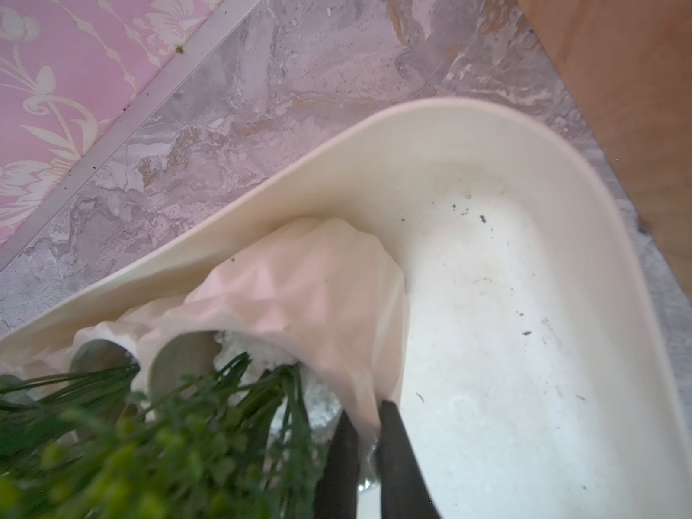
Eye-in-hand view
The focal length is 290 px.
Checking: how far is point 54,123 from point 72,381?
A. 8.5 inches B. 18.2 inches C. 4.0 inches
A
Compute the depth of point 72,381 in camera coordinates.
A. 3.4 inches B. 6.2 inches C. 1.8 inches
B
which one closer to camera, point 586,384 or point 686,27?
A. point 586,384 B. point 686,27
B
How far is point 432,434 from me, looking through this camera?
A. 4.2 inches B. 6.5 inches C. 10.2 inches
B
